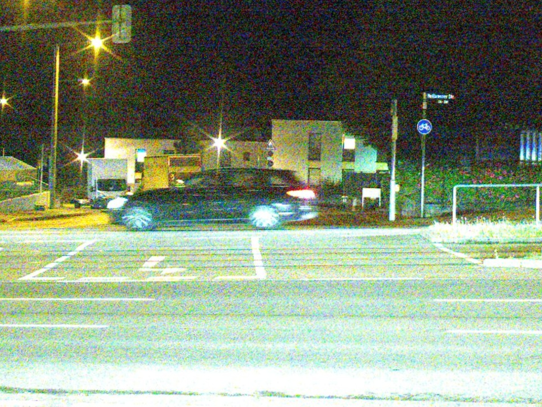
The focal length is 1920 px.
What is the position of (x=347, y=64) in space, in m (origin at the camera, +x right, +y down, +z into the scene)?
(3.16, -5.74, 79.59)

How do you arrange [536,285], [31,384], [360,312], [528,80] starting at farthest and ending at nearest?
[528,80] → [536,285] → [360,312] → [31,384]

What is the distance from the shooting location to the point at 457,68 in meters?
57.8

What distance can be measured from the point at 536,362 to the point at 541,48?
44.3 meters

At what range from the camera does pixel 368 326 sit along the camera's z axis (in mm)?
17544

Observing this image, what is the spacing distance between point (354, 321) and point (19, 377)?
17.1ft

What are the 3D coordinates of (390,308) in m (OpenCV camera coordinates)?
(1.21, 1.05, 19.34)

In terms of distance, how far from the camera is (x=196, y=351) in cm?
1534

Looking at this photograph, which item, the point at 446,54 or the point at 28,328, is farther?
the point at 446,54

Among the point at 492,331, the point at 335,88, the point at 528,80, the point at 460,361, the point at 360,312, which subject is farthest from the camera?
the point at 335,88

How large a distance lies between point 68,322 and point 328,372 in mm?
4511

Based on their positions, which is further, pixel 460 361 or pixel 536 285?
pixel 536 285

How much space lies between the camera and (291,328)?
1724cm

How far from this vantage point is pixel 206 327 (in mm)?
17357

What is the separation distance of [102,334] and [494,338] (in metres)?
3.39

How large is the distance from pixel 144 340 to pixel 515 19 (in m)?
42.9

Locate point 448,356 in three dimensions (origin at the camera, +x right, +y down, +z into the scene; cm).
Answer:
(141, 121, 1516)

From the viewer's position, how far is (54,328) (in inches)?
673

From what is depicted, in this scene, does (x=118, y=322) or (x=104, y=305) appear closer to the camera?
(x=118, y=322)

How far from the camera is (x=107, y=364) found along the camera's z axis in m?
14.4

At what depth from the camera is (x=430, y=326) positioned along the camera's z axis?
57.6 ft

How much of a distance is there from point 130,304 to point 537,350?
5552mm

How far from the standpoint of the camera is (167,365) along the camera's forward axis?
14505 millimetres
